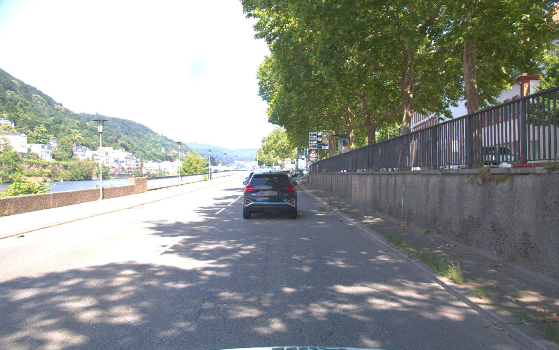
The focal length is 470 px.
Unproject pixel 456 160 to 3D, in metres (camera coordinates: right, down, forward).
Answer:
(3.59, -0.23, 9.77)

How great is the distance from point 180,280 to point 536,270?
492 centimetres

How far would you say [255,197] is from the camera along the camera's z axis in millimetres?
14872

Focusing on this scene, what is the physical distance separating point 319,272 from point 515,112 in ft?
12.7

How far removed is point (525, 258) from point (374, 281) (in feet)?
7.18

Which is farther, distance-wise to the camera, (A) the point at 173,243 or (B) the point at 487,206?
(A) the point at 173,243

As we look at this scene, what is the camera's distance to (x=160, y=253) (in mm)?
8814

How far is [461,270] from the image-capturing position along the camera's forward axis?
22.4 feet

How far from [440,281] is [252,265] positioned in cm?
293

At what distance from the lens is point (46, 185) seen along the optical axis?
2067cm

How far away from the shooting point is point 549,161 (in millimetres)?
6067

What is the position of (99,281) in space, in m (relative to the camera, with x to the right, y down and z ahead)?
(-2.56, 1.44, 6.51)

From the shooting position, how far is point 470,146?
9032 mm

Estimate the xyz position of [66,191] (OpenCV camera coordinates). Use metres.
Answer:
(-10.39, 0.88, 22.41)

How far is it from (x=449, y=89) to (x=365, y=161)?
53.7ft

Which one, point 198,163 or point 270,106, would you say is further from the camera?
point 198,163

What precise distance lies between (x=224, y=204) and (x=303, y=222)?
8.32 metres

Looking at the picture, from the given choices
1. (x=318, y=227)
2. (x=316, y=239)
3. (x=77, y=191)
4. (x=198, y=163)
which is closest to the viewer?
(x=316, y=239)

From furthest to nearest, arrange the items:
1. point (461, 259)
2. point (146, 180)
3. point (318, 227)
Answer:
point (146, 180) → point (318, 227) → point (461, 259)

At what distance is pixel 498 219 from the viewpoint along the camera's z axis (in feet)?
24.8

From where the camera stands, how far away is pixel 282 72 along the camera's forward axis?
111 ft

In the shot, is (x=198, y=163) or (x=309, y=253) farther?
(x=198, y=163)

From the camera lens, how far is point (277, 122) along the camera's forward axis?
45152mm
